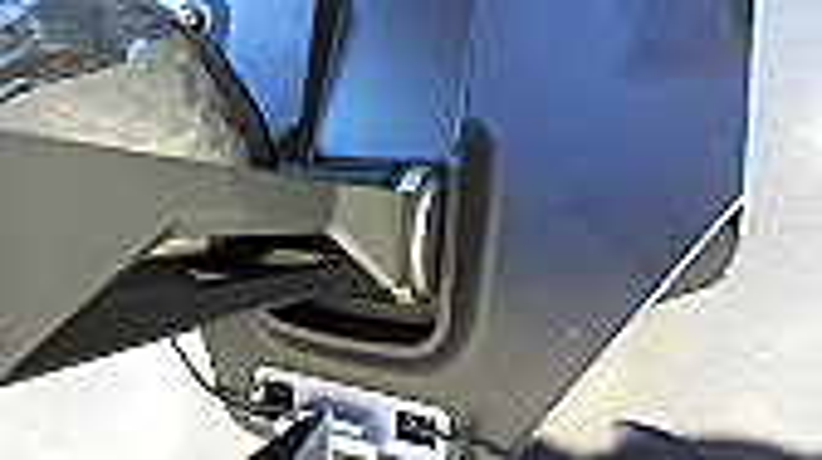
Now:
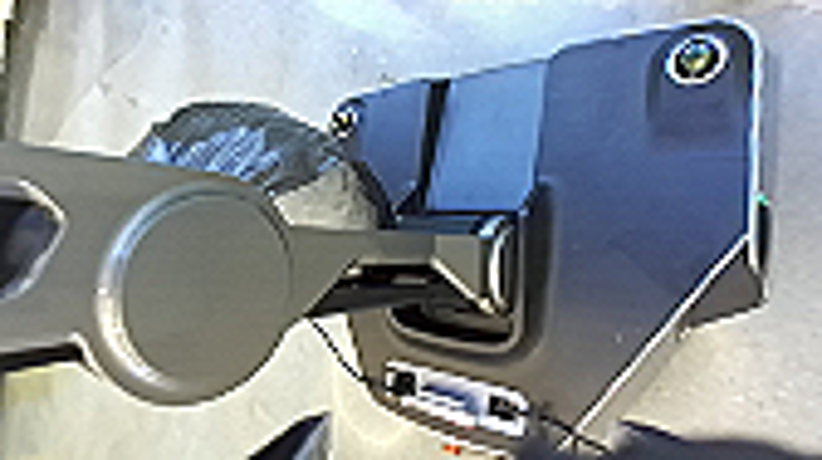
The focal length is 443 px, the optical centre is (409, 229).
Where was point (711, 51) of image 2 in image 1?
out of view
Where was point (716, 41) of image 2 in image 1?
out of view
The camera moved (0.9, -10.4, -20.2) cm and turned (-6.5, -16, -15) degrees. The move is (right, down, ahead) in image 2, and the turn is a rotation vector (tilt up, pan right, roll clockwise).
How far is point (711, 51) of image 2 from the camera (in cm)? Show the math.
Same point in image 1: out of view, so can't triangulate
Depth by eye ≈ 46.0 cm
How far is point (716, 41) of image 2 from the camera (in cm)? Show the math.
Same point in image 1: out of view, so can't triangulate
Depth by eye ≈ 46.0 cm
